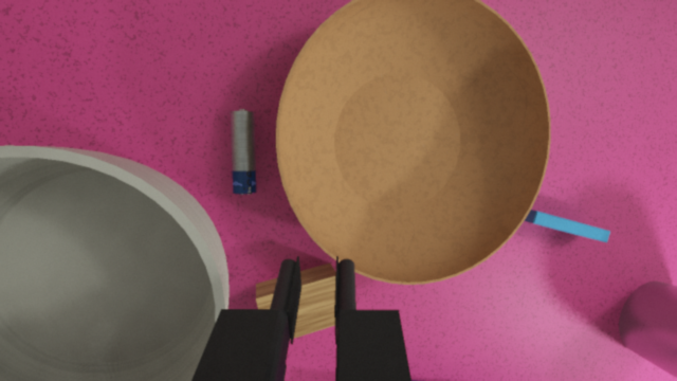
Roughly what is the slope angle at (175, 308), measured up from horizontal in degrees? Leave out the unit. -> 0
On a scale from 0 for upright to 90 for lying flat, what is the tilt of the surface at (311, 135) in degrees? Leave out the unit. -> 61
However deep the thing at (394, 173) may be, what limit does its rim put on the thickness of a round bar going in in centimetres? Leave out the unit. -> 16.9
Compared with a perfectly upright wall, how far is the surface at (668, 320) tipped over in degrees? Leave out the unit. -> 2
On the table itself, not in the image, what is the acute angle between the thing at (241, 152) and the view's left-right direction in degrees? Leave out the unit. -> 90
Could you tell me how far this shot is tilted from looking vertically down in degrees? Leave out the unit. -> 15
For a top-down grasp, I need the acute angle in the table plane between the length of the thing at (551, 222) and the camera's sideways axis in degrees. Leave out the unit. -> 15
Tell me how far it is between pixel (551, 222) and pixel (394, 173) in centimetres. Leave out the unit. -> 12.3
